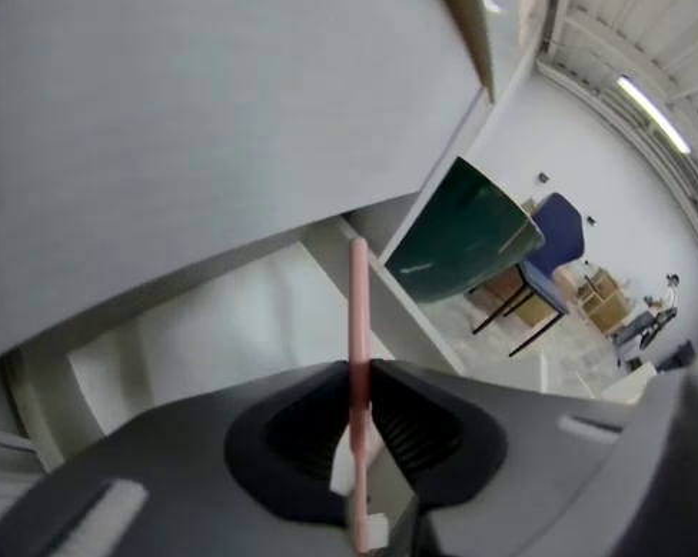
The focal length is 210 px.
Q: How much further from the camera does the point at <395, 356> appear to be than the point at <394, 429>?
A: around 5.3 inches
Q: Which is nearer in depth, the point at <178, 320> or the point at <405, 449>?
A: the point at <405, 449>
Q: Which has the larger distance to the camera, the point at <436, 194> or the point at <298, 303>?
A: the point at <436, 194>
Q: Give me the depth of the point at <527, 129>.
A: around 90.9 inches
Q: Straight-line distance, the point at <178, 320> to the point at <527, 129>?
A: around 171.1 inches
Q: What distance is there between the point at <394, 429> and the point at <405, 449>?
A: around 0.4 inches
